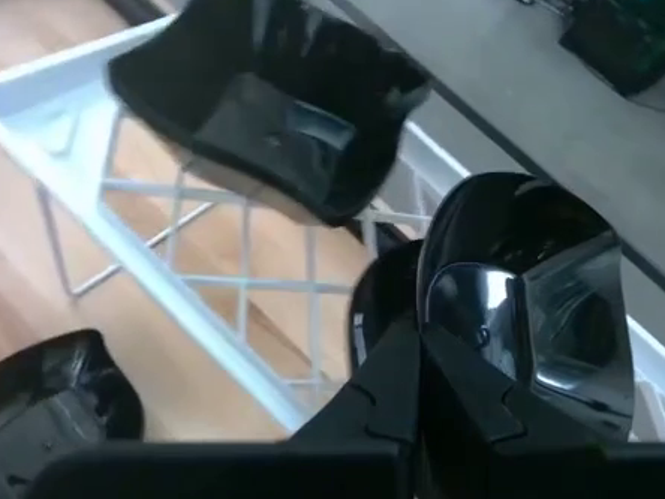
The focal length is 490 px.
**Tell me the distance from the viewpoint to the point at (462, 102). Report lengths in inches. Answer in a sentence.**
Looking through the camera, the point at (462, 102) is about 61.7 inches away.

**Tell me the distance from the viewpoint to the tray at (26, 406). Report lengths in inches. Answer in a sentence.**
Looking through the camera, the tray at (26, 406) is about 9.4 inches away.

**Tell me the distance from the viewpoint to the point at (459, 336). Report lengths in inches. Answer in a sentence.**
Looking through the camera, the point at (459, 336) is about 4.8 inches away.

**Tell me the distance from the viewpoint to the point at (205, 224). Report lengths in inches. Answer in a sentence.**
Looking through the camera, the point at (205, 224) is about 13.3 inches away.

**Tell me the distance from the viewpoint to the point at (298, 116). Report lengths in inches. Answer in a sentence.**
Looking through the camera, the point at (298, 116) is about 7.9 inches away.

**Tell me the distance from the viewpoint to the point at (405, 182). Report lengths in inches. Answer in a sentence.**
Looking through the camera, the point at (405, 182) is about 8.6 inches away.

